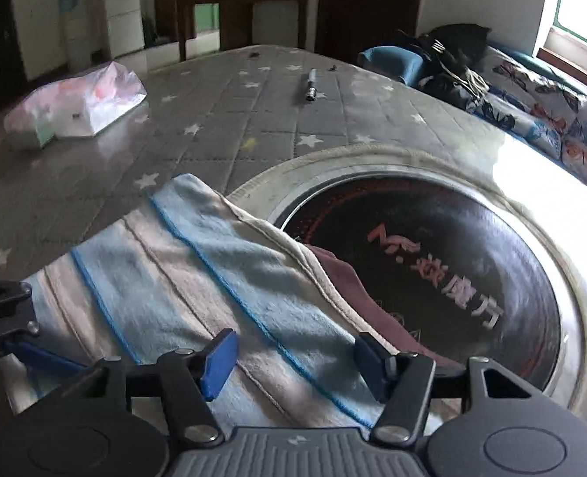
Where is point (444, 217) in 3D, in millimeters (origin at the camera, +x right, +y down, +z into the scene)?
(126, -19, 253)

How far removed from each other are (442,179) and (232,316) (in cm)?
24.1

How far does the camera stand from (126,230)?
0.633ft

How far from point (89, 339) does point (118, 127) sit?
304 mm

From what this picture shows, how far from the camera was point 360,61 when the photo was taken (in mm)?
1272

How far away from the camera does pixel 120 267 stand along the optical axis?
0.17 metres

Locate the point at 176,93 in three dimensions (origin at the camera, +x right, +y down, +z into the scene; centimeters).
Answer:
(-16.9, -21.2, 41.8)

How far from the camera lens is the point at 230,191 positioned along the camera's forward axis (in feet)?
0.84

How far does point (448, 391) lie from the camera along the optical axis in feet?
0.26

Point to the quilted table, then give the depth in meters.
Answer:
(218,131), 0.328 meters

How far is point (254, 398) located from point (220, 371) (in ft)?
0.13

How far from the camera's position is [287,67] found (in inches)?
19.82

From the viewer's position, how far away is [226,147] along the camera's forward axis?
0.999ft

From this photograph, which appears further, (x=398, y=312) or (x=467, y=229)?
(x=467, y=229)

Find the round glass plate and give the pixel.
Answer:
[450,254]

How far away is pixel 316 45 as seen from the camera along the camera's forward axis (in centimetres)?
236.9

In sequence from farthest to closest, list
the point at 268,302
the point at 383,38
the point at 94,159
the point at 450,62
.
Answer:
the point at 383,38
the point at 450,62
the point at 94,159
the point at 268,302

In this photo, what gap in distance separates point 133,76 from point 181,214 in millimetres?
311

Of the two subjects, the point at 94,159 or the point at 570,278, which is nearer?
the point at 570,278
